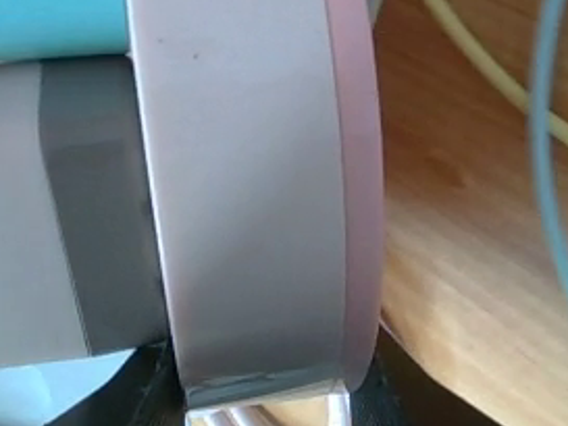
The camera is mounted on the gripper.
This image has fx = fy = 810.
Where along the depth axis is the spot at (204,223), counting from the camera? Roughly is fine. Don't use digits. ten centimetres
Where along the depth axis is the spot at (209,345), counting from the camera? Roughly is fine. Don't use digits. eleven centimetres
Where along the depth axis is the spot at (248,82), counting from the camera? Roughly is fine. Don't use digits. nine centimetres
